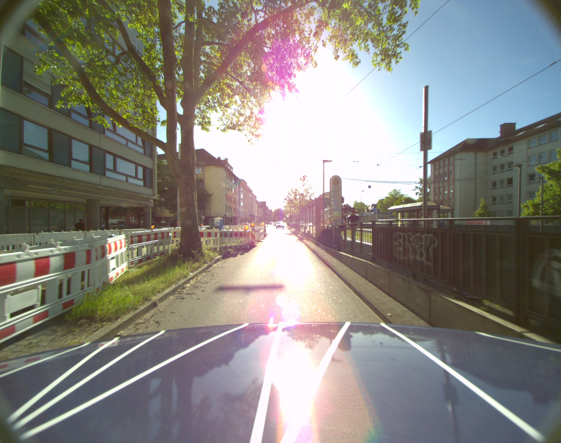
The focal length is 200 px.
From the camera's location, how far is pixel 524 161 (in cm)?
3680

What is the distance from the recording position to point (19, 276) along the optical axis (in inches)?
94.4

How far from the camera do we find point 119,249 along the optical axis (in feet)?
16.8

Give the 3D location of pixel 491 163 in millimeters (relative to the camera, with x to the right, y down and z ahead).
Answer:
(45558, -13053, 42793)

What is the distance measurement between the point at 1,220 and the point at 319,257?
1373 centimetres

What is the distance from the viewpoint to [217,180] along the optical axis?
43.5 meters

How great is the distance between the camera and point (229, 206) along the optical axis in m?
49.0

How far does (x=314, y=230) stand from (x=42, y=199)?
16682 millimetres

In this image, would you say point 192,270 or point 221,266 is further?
point 221,266

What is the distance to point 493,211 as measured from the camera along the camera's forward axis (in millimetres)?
43954

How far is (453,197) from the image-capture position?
45480mm

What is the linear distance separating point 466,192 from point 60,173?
206 feet

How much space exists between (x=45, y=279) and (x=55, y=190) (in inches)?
470

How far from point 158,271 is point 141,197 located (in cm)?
1416

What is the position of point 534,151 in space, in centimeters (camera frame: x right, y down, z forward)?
(4552, -1308, 3551)

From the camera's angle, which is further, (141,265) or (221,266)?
(221,266)

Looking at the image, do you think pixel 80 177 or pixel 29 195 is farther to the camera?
pixel 80 177

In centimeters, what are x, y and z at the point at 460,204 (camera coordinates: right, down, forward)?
(4002, -423, 4404)

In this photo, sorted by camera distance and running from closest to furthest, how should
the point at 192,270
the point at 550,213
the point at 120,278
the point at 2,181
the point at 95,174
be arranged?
1. the point at 120,278
2. the point at 192,270
3. the point at 2,181
4. the point at 95,174
5. the point at 550,213

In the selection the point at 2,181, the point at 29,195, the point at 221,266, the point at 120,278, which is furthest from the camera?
the point at 29,195

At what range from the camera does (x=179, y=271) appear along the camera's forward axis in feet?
18.6

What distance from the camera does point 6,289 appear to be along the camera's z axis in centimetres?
228

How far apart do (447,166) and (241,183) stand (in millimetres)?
55148
